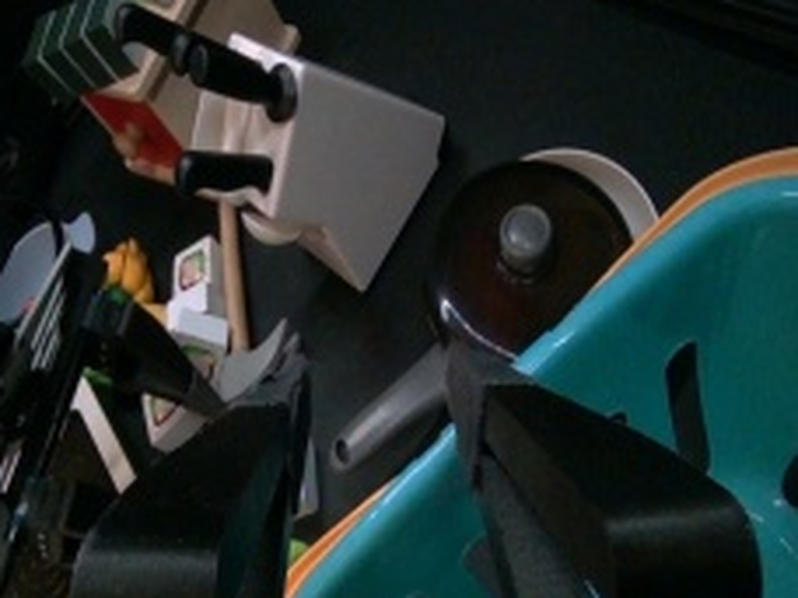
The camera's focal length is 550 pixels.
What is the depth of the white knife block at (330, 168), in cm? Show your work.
Real span ≈ 15.6 cm
Edges: (201, 104), (410, 208)
Span in the image = √((410 - 201)² + (208 - 104)²) = 233 px
Distance from the camera = focal length · real span / span in the image = 550 · 15.6 / 233 = 36.8 cm
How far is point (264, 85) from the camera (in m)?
0.30
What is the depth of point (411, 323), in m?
0.38
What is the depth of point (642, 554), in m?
0.07
